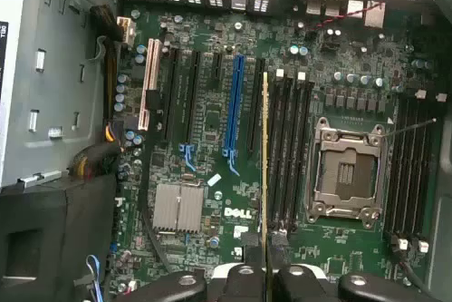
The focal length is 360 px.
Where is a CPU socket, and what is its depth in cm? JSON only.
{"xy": [344, 187], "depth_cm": 34.7}
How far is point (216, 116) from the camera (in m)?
0.35
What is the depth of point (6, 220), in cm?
20.4
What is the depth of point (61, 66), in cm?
25.3
